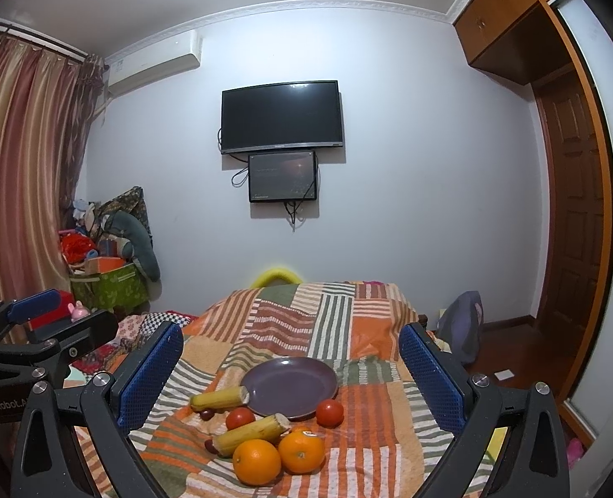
From the viewpoint of this photo, point (315, 364) is 1.7ft away.
Point (463, 417) is at a depth of 0.2ft.
The depth of point (313, 78) is 4.5ft.
The direct distance between point (315, 364) and point (480, 175) works out to 5.4ft.
Taking depth into account, point (329, 91) and point (244, 375) are 4.9ft apart.
Seen from the camera, point (480, 175) lies further off than point (244, 375) by about 3.1ft.
